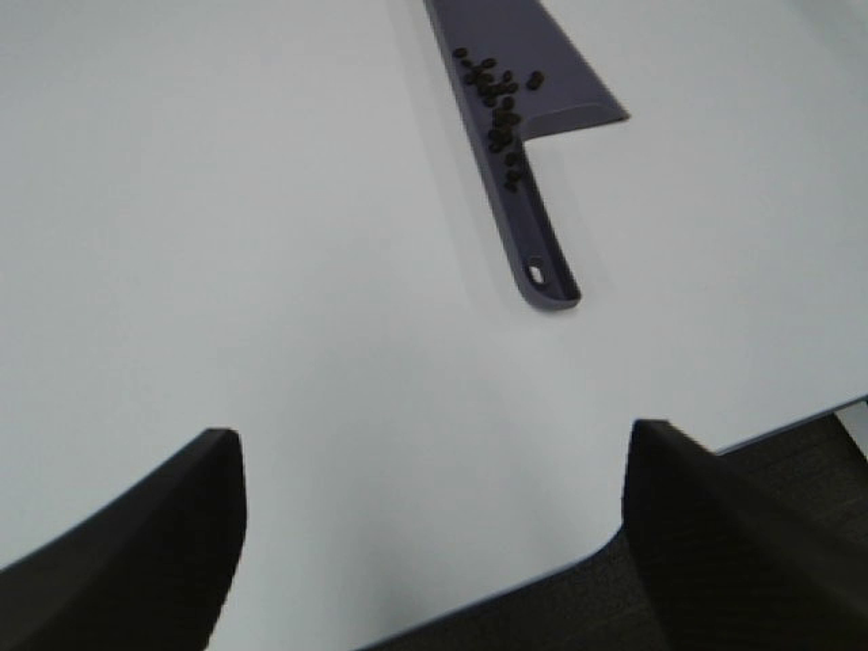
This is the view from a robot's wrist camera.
**Left of the end effector or right of it, where's the dustpan handle at (543,250)?**
right

**Checking: how far is the dustpan handle at (543,250) from my camera right now? A rough figure will do.**
40 cm

